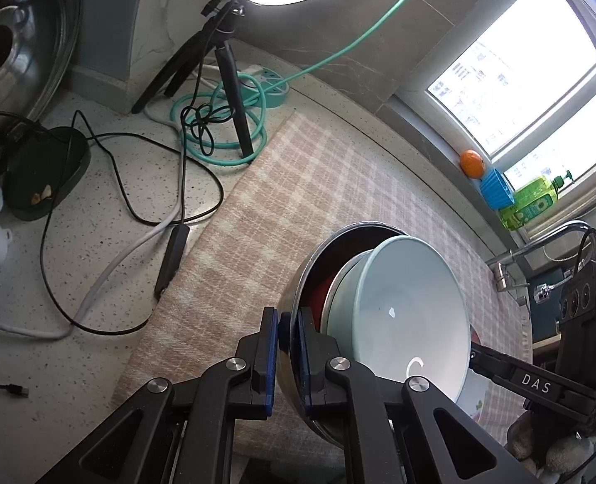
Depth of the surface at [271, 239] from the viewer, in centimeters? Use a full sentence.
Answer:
The surface at [271, 239] appears at a camera distance of 25.7 cm.
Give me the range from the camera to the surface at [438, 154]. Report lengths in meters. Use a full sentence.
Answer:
The surface at [438, 154] lies at roughly 0.504 m from the camera.
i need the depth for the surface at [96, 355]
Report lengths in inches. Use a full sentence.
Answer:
Along the camera's viewing axis, the surface at [96, 355] is 6.1 in out.
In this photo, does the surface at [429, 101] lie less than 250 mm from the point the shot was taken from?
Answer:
no
